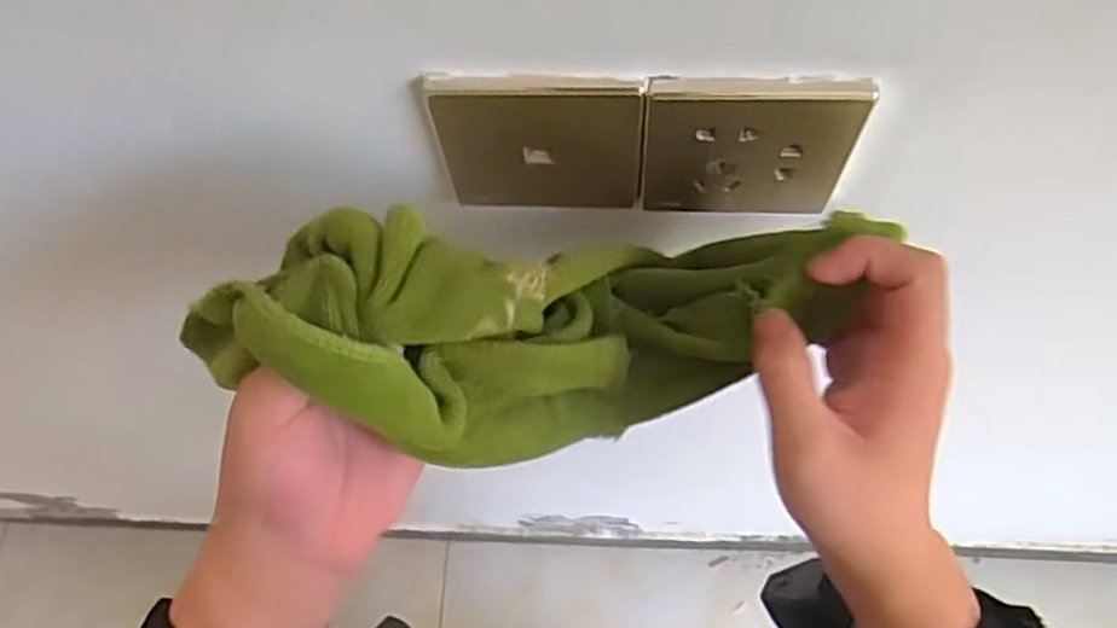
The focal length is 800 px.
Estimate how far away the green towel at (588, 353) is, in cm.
29.8
